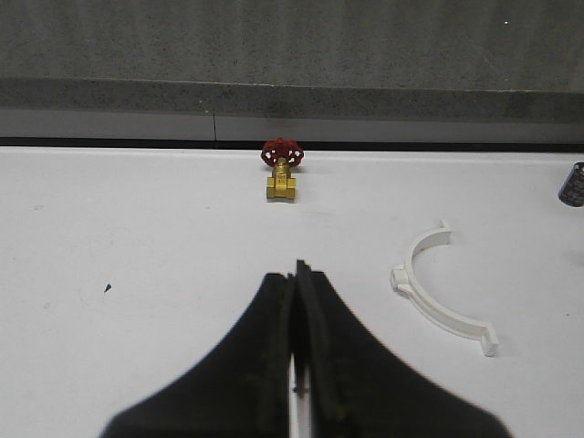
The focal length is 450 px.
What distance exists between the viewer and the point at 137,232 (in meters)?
0.476

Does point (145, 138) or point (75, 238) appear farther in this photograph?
point (145, 138)

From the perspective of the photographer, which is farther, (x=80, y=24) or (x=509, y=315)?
(x=80, y=24)

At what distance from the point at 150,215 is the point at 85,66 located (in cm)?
21.1

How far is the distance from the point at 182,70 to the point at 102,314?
30.6cm

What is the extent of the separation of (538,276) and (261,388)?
0.463m

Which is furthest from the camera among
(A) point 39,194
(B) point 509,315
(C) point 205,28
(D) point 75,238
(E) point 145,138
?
(E) point 145,138

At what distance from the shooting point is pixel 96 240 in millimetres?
464

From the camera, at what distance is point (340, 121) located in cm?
59.0

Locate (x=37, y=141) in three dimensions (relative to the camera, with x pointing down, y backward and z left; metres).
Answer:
(-0.074, -0.588, 0.332)

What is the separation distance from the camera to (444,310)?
396 mm

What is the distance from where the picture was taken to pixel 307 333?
0.097 m

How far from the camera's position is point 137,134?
59.0 centimetres

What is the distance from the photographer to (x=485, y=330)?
15.09 inches

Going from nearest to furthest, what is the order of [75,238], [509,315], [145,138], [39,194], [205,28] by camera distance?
[509,315] < [75,238] < [39,194] < [205,28] < [145,138]

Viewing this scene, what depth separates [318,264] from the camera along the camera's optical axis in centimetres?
45.5

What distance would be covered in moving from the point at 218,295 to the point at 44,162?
1.010 ft

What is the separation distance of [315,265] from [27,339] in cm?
26.0

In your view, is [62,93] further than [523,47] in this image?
No

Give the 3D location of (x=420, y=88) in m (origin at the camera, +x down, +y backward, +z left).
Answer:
(-0.135, -0.548, -0.155)

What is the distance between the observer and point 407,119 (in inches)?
23.20

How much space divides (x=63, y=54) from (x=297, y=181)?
13.14 inches

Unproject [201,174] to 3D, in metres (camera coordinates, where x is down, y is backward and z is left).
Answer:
(-0.030, -0.556, 0.114)
